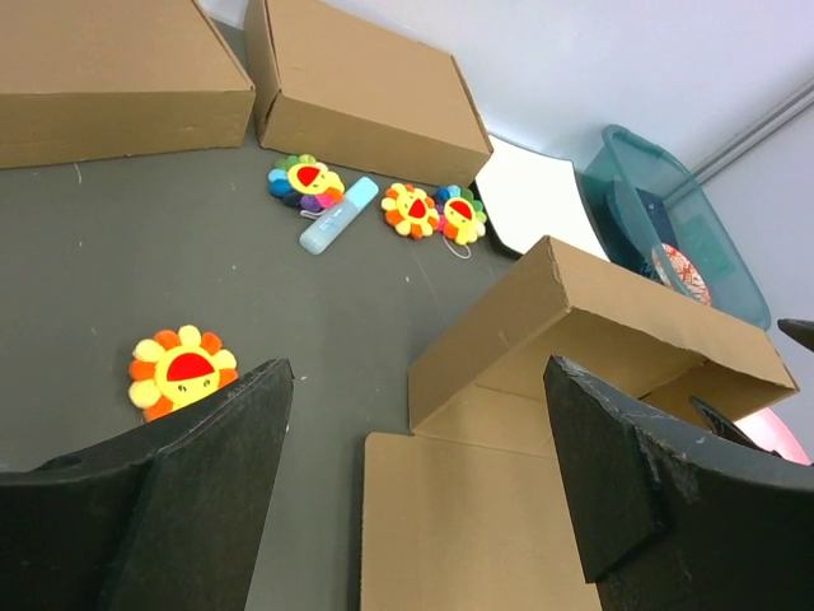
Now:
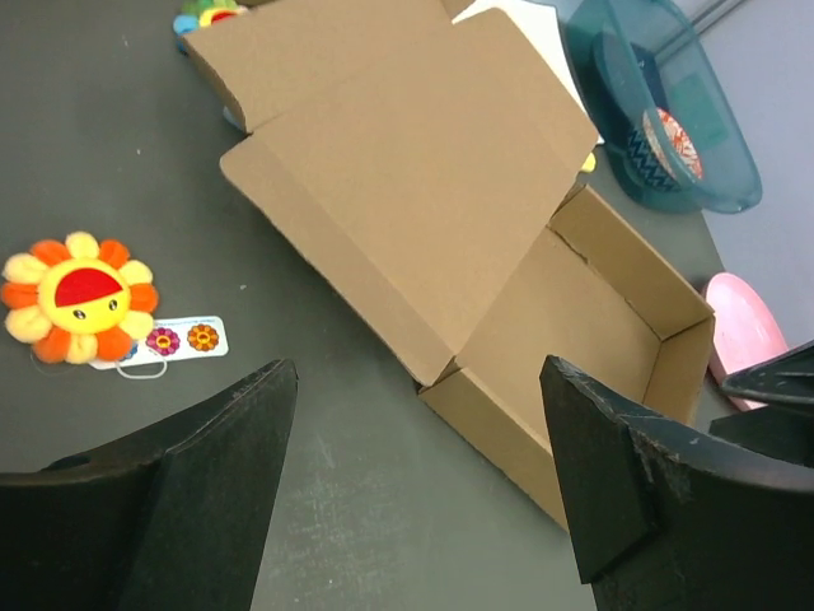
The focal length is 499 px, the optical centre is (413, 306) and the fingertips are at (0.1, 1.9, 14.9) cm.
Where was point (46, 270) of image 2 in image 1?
[163, 352]
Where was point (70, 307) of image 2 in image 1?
[176, 382]
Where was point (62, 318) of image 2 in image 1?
[169, 390]
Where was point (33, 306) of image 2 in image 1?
[150, 379]
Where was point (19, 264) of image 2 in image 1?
[145, 346]
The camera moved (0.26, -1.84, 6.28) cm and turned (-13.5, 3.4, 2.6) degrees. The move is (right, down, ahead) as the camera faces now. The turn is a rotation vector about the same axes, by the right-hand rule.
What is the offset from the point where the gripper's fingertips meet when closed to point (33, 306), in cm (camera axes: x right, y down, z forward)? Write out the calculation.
Match in image 1: (150, 379)
Lens distortion: small
With the camera's turn undone = (150, 379) rotated by (13.5, -3.4, -2.6) degrees = (115, 274)
Parallax in x = 115 - 33 = 82 px
Pixels from centre = 115 - 413 = -298 px
Depth = (focal length * move right - pixels from centre * move ahead) / parallax = (499 * 0.26 - (-298) * 6.28) / 82 = (129.74 - (-1871.44)) / 82 = 2001.18 / 82 = 24.4 cm
Right of the camera ≈ -18.9 cm
Down from the camera ≈ 0.0 cm
Offset = (right, down, depth) - fingertips = (-18.9, 0.0, 24.4) - (0.1, 1.9, 14.9) = (-19.0, -1.9, 9.5) cm
Between the fingers? no
